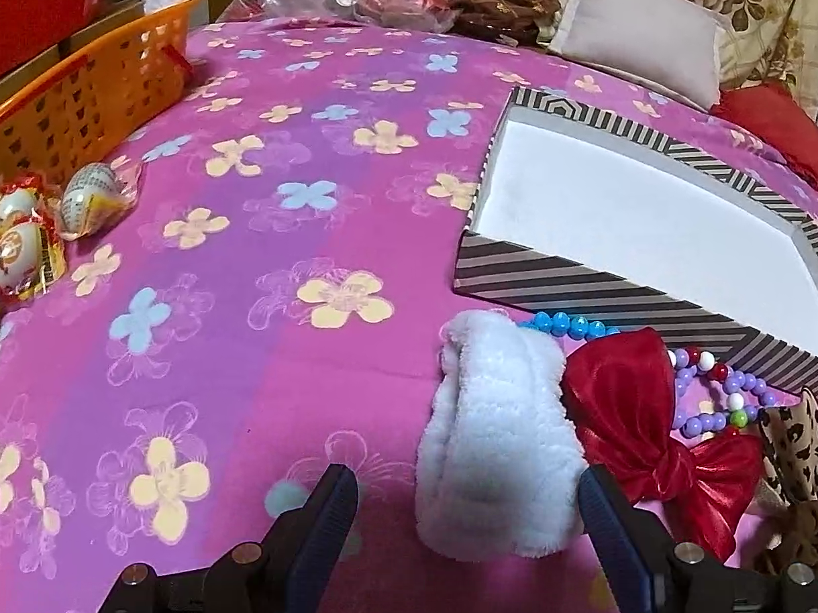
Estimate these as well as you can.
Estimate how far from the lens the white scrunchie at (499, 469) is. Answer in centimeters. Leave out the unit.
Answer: 11
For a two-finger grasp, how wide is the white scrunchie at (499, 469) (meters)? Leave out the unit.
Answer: 0.05
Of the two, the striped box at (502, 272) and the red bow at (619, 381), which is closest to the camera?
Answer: red bow
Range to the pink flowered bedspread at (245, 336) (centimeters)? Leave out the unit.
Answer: 16
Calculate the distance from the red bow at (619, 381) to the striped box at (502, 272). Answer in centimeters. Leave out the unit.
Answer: 7
